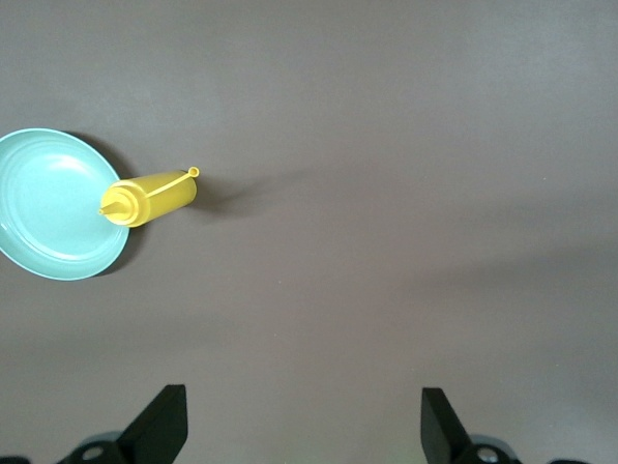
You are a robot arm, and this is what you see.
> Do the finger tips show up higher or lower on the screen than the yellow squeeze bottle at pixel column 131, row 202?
The finger tips are lower in the image.
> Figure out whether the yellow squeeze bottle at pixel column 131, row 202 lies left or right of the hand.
For alignment with the yellow squeeze bottle at pixel column 131, row 202, the direction of travel is left.
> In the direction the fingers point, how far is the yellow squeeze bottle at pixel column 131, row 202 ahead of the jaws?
Looking down the gripper's axis, the fingertips are behind the yellow squeeze bottle at pixel column 131, row 202 by 9.2 in.
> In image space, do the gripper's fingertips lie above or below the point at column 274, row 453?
The gripper's fingertips appear above the point at column 274, row 453 in the photo.
